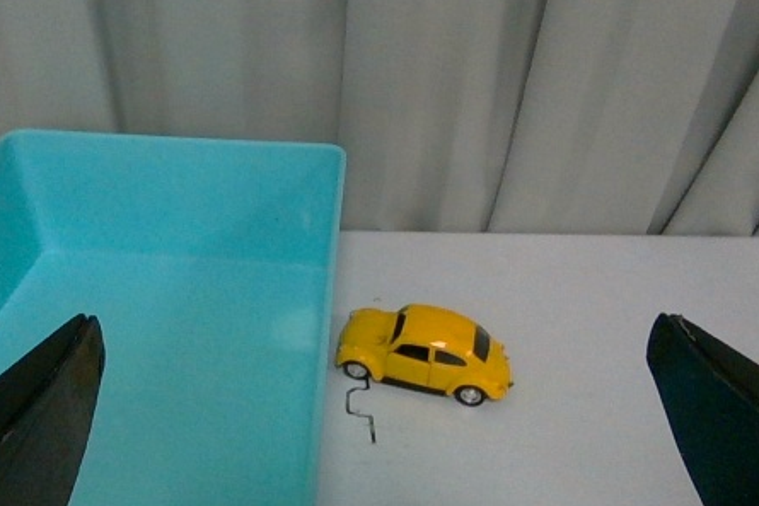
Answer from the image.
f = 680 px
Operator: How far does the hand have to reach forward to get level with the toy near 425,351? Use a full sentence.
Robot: In the gripper's forward direction, the gap from the tips to the toy near 425,351 measures 0.217 m.
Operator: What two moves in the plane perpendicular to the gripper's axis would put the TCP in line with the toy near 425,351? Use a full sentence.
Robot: The alignment correction needed for the toy near 425,351 in the tool frame is 0.063 m to the right and 0.220 m down.
